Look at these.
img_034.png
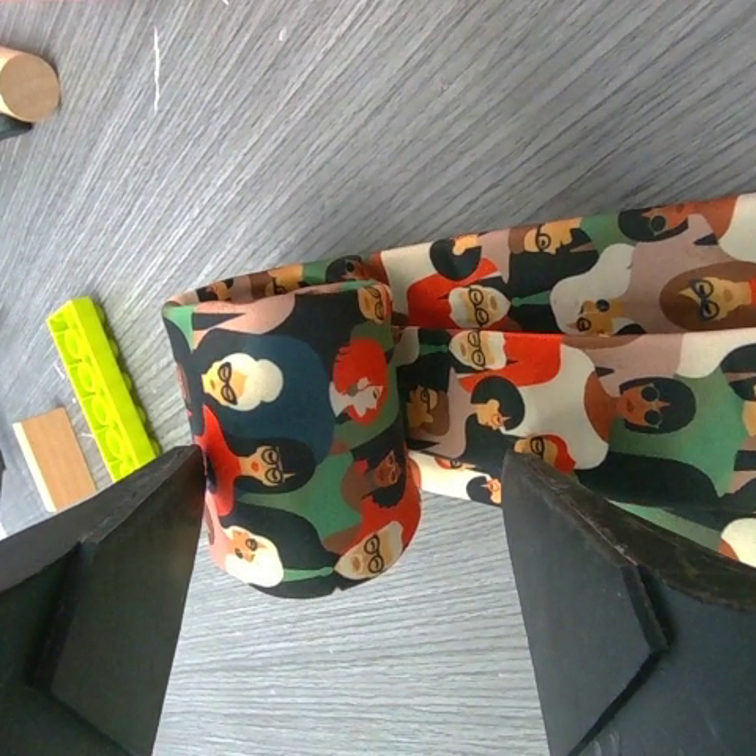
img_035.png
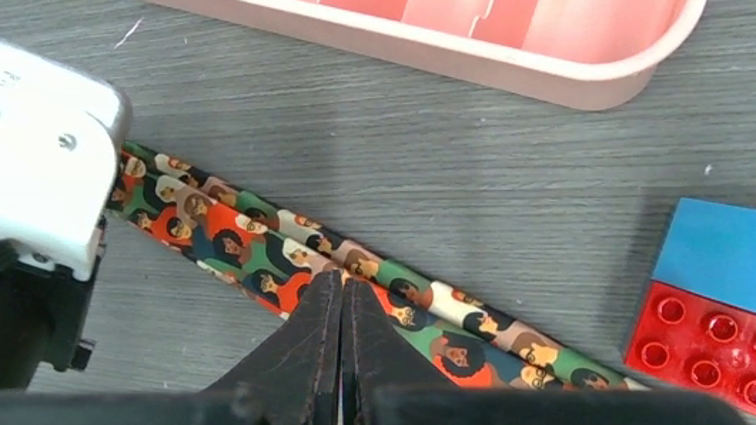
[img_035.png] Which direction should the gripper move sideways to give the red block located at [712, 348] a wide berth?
Left.
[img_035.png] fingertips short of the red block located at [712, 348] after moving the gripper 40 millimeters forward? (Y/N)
N.
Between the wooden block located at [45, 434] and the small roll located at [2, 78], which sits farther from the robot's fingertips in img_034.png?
The wooden block.
